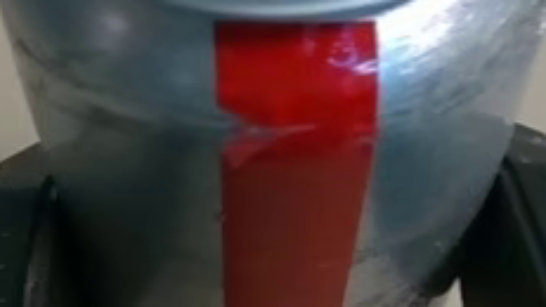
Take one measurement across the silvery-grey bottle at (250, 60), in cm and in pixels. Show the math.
Actual size ~ 4.4 cm
Edge pixels: (16, 53), (528, 69)
Size in the image = sqrt((528 - 16)**2 + (69 - 53)**2) = 512 px
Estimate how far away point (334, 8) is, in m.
0.068
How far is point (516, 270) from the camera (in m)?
0.092
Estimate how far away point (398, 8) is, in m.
0.070
